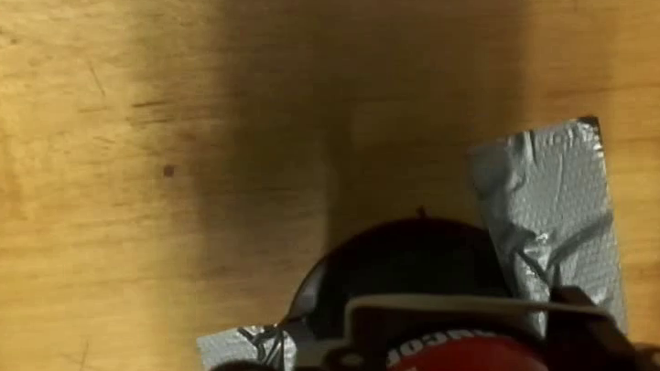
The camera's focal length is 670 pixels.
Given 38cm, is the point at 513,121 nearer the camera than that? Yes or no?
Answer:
yes
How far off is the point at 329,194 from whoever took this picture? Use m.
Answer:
0.247
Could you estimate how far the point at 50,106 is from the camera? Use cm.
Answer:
23.5
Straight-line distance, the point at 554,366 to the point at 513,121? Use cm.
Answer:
10.9
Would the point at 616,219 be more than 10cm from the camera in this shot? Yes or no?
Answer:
yes
